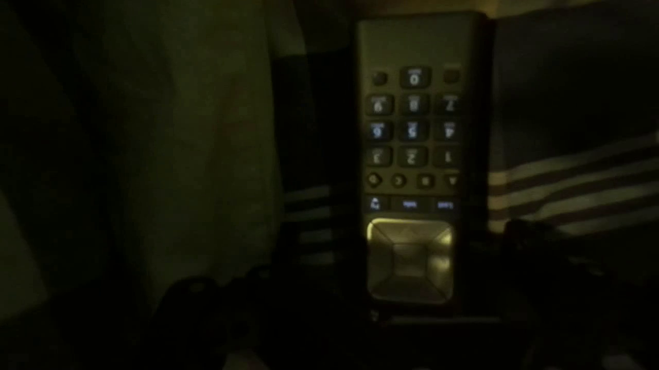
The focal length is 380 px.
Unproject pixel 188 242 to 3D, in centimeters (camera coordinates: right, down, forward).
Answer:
(-5.3, 2.0, 13.8)

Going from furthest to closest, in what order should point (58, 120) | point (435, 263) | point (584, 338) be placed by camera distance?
point (435, 263), point (58, 120), point (584, 338)

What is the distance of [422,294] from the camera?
0.499ft

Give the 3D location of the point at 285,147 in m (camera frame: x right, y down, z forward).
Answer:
(-0.023, -0.019, 0.183)

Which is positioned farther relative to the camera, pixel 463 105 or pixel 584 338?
pixel 463 105

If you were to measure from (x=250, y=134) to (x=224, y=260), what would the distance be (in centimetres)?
4.9

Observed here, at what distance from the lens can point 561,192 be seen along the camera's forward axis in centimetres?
16.8

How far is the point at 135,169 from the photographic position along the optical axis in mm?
134

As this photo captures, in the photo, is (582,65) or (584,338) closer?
(584,338)

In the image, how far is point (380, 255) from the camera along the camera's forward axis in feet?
0.508

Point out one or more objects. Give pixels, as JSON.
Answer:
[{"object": "remote", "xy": [413, 168]}]

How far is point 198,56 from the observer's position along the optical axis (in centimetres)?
13.1

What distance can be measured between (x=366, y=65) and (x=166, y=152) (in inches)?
3.12

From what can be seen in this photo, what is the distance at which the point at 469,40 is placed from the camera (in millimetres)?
129

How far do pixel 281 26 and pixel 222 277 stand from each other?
0.110m

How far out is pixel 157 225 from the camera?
13.4 centimetres

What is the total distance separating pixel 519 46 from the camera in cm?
15.7
